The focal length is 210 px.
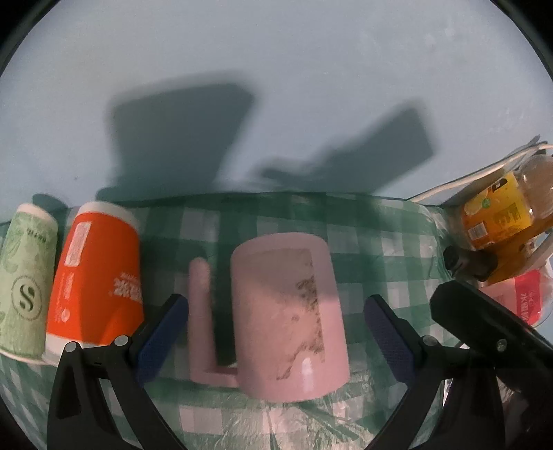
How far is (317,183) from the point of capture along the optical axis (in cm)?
19.7

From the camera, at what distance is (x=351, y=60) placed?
0.253 ft

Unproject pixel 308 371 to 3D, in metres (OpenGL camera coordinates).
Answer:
(0.017, -0.070, -0.091)

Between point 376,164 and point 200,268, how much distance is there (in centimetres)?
17.5

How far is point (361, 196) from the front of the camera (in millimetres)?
223

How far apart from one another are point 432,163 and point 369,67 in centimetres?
14.7

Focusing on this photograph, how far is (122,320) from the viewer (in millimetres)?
90

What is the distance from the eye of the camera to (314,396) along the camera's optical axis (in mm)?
85

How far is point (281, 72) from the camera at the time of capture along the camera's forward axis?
8.5 centimetres

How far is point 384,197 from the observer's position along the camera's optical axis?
0.233 m

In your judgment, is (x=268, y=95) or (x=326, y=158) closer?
(x=268, y=95)

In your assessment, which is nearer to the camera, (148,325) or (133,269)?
(148,325)

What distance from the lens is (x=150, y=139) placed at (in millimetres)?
112

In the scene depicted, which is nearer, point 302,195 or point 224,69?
point 224,69

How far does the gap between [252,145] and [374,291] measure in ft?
0.582

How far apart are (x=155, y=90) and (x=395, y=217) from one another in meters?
0.264

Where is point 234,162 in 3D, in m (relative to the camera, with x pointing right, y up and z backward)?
(-0.031, 0.053, -0.154)

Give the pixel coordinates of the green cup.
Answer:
(24,284)
